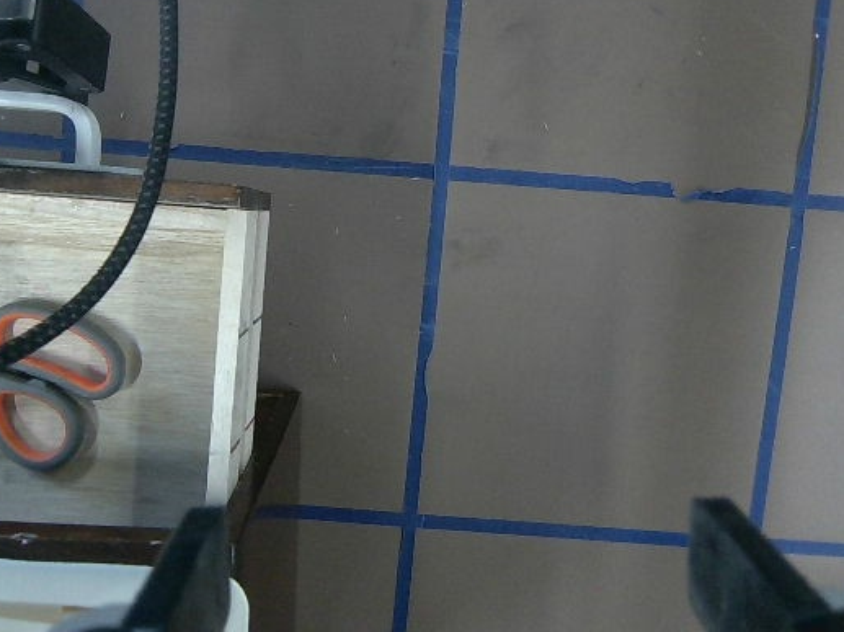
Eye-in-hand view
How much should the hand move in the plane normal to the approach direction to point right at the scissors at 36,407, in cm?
left: 19.7 centimetres / down: 4.9 centimetres
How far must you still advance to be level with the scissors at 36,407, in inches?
8.6 inches
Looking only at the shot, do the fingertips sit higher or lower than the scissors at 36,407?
lower
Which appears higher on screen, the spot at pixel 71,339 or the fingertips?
the spot at pixel 71,339
